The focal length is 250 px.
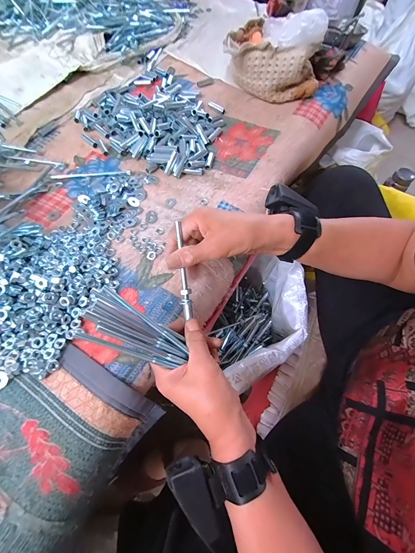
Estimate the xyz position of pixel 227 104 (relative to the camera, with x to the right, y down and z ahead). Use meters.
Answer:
(0.047, -0.397, 0.582)

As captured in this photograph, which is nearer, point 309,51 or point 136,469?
point 309,51

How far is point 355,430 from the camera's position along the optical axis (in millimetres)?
288

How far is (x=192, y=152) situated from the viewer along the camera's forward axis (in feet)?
1.559

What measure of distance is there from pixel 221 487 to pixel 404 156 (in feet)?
5.561

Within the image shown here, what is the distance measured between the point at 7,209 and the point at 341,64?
0.815 m

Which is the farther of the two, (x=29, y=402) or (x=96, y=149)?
(x=96, y=149)

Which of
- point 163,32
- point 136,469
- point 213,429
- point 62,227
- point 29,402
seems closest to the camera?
point 213,429

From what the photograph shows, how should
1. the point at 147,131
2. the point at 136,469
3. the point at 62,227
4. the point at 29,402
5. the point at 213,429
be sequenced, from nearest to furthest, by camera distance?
the point at 213,429 < the point at 29,402 < the point at 62,227 < the point at 147,131 < the point at 136,469

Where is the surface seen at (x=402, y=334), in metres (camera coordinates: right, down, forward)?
(0.217, 0.065, 0.282)

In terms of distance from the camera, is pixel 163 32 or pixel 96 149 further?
pixel 163 32

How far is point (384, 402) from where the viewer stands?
10.81 inches

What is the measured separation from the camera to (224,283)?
0.396 m

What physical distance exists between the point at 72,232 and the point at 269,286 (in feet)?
1.330

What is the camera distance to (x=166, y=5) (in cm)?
76.4

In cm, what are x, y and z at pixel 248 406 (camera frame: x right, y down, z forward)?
(7.7, 24.5, 47.5)

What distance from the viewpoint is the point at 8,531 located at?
234 mm

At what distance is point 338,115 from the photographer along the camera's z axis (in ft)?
1.977

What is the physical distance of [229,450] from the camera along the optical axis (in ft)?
0.779

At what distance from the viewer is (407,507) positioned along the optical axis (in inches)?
8.46

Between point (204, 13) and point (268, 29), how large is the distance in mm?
474

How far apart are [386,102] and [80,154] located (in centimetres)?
141.1

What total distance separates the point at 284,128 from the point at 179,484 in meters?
0.615
